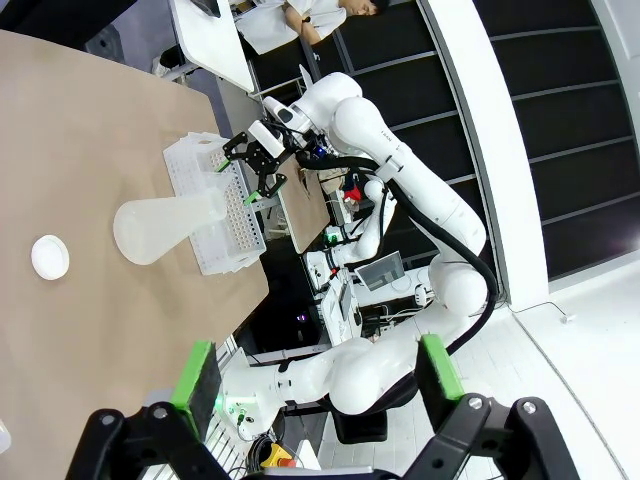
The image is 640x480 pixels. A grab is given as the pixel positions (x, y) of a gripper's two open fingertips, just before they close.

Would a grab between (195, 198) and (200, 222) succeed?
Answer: No

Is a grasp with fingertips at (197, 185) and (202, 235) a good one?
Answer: Yes

